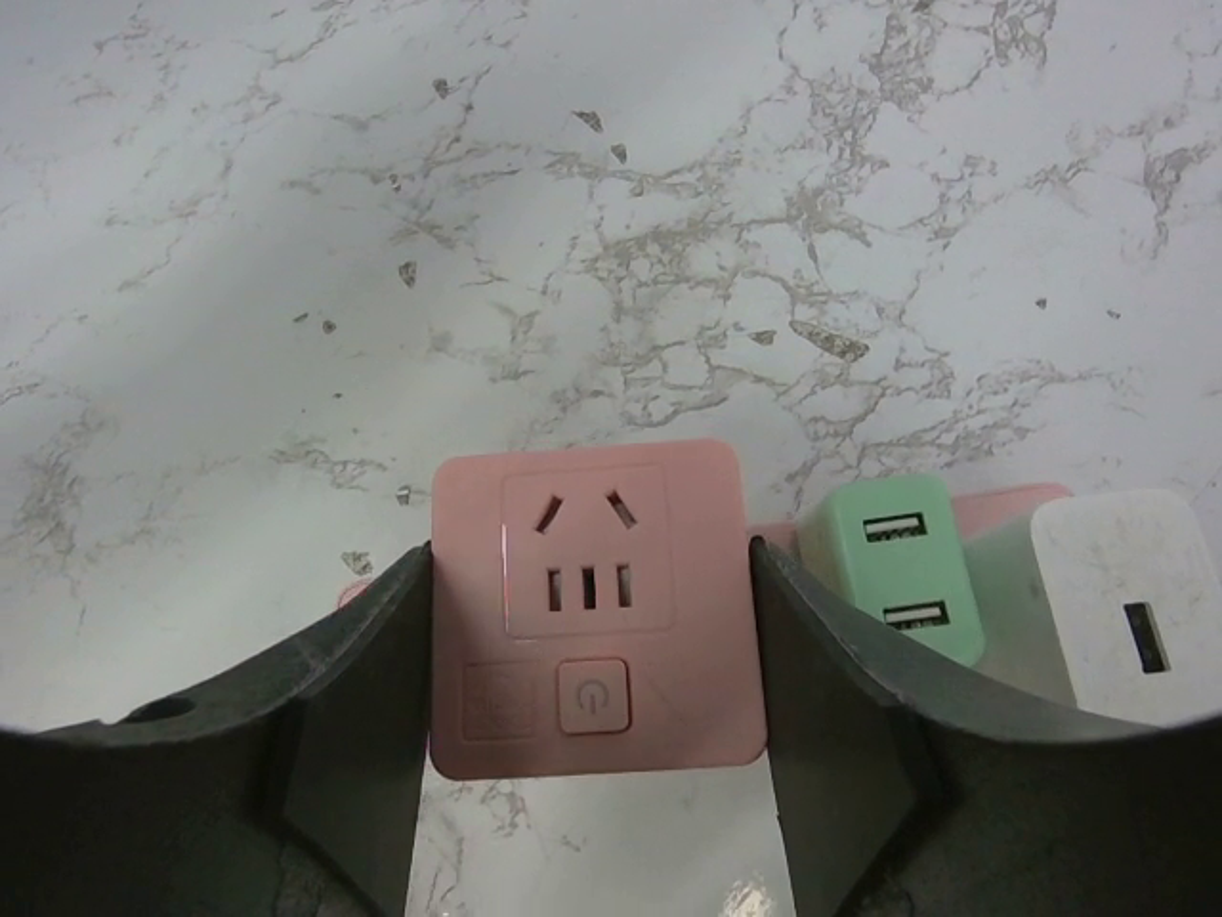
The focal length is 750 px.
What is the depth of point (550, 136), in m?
0.282
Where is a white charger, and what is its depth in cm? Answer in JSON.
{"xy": [1096, 587], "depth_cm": 13.7}
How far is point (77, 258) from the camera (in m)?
0.280
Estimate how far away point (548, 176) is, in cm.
27.6
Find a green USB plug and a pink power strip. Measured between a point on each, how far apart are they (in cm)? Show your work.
Green USB plug: at (881, 543), depth ≈ 15.3 cm
Pink power strip: at (596, 650), depth ≈ 13.3 cm
Offset in the image plane ≈ 6.1 cm
Depth offset = 15.3 − 13.3 = 2.0 cm
Distance = √(offset in the image plane² + depth offset²) = √(6.1² + 2.0²) = 6.4 cm
